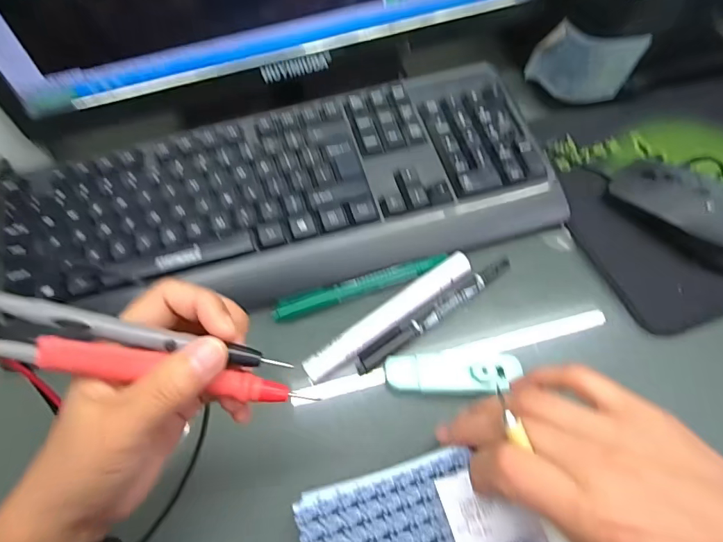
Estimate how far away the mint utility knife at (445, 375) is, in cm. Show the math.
Edge pixels: (384, 375), (522, 375)
Actual size parallel to the image plane: about 9.1 cm
Size in pixels = 522 - 384 = 138 px
Focal length: about 430 px
Distance from the camera = focal length * actual size / size in pixels = 430 * 9.1 / 138 = 28.4 cm
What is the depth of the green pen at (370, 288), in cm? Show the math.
Edge pixels: (272, 314), (446, 257)
Actual size parallel to the image plane: about 13.8 cm
Size in pixels = sqrt((446 - 272)^2 + (314 - 257)^2) = 183 px
Distance from the camera = focal length * actual size / size in pixels = 430 * 13.8 / 183 = 32.4 cm
